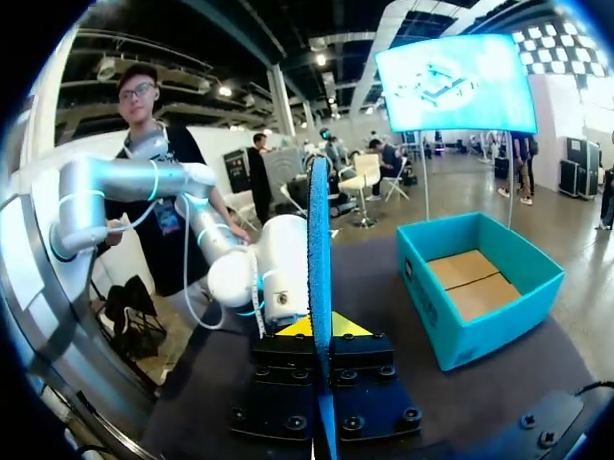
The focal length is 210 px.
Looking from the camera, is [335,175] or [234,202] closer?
[335,175]

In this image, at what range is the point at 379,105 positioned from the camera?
220.36 inches

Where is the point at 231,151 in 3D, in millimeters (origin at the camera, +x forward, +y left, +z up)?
(4989, 2009, 2054)

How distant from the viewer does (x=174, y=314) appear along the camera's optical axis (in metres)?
1.898

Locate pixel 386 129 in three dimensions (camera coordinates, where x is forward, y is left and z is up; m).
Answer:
(5.551, -2.361, 3.102)

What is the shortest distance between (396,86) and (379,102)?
569.8 cm

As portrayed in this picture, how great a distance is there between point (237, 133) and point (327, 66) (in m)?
3.353

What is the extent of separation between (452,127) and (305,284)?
4.269 feet

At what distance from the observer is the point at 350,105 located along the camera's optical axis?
5995 millimetres

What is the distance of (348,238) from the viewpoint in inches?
104.38

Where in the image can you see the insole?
[318, 231]

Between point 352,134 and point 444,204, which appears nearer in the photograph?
point 444,204

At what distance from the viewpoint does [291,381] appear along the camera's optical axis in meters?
0.064

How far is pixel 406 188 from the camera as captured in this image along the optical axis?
411.8 centimetres

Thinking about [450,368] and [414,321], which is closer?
[450,368]

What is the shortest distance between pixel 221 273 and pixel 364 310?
0.347 metres

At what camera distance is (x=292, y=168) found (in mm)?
3049

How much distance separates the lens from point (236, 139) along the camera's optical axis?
203.00 inches
